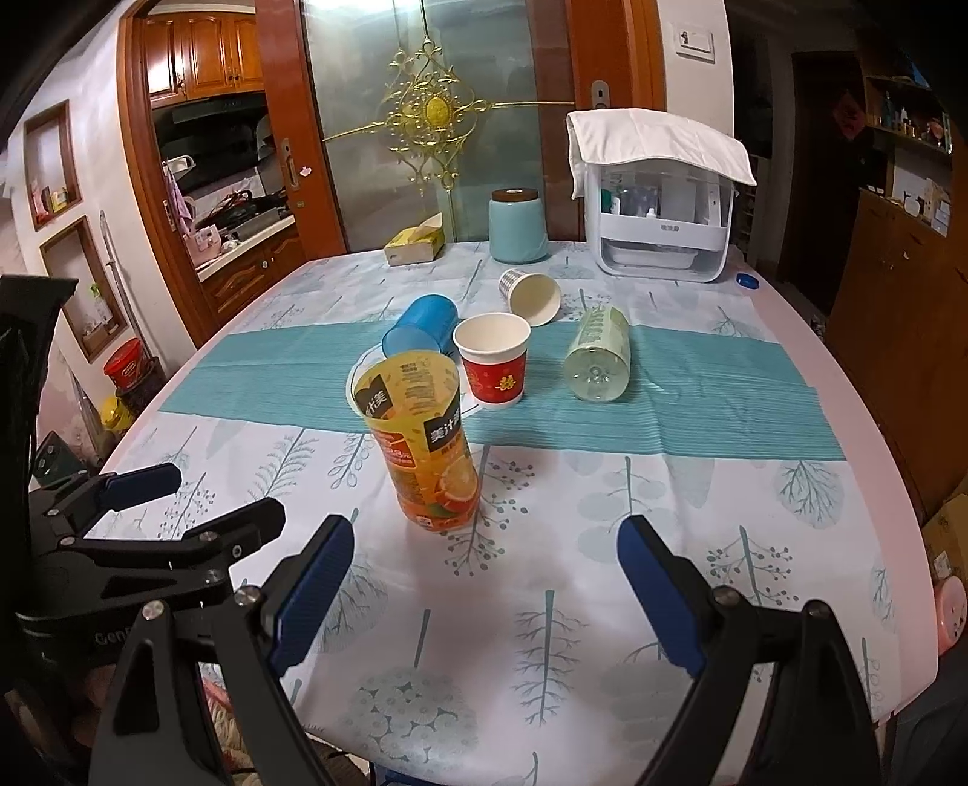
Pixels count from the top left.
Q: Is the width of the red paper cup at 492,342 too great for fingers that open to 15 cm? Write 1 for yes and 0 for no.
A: 0
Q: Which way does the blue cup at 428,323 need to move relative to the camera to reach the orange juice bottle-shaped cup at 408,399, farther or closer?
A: closer
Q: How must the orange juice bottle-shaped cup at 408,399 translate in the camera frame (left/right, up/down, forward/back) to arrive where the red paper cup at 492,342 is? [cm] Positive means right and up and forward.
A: +5.8, +5.7, +9.0
